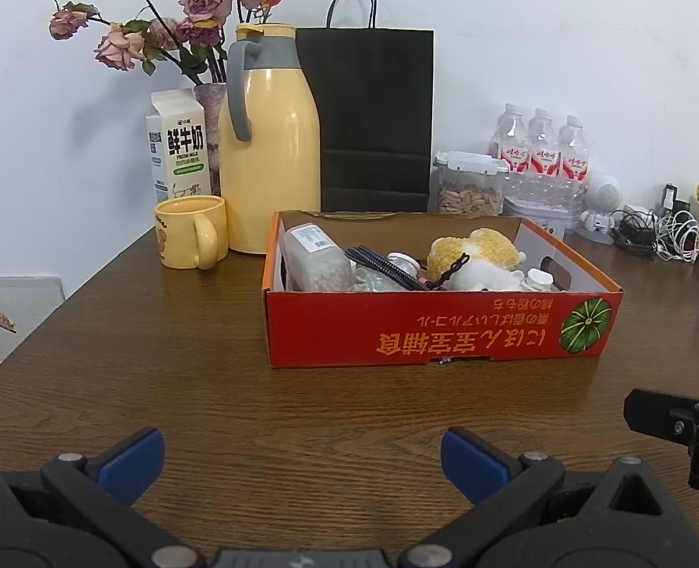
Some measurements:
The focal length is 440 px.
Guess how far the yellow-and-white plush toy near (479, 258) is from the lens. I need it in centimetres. Along the camera's viewing axis, the yellow-and-white plush toy near (479, 258) is 40.2 cm out.
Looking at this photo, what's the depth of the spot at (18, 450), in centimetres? The spot at (18, 450) is at a depth of 23.3 cm.
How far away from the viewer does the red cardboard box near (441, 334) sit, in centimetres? The depth of the red cardboard box near (441, 334) is 34.6 cm.
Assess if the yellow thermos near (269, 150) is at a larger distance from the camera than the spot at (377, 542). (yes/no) Yes
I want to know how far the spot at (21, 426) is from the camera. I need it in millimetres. The spot at (21, 426) sits 254 mm from the camera.
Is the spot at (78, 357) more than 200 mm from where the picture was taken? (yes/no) Yes
